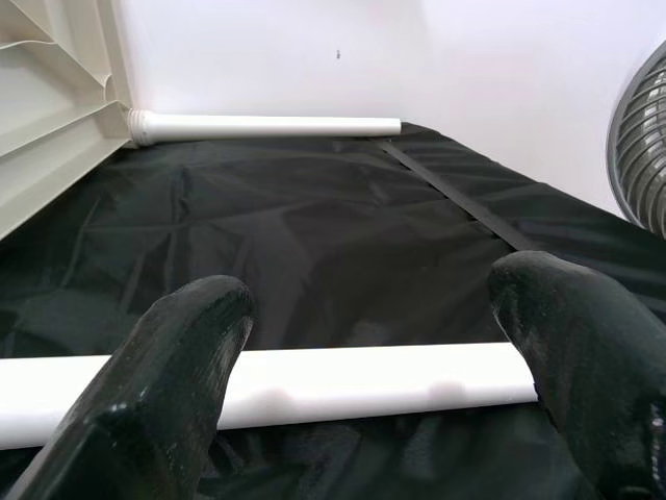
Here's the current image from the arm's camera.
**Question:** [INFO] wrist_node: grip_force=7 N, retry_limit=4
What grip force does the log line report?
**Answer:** 7 N

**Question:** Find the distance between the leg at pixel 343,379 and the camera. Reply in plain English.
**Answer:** The distance from the camera to the leg at pixel 343,379 is 144 millimeters.

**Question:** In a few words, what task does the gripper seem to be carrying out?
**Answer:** Picking up a white tube

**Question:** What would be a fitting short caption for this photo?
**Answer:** Gripper reaching for a white tube

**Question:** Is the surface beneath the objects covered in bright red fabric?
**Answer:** No, the surface is covered in black material.

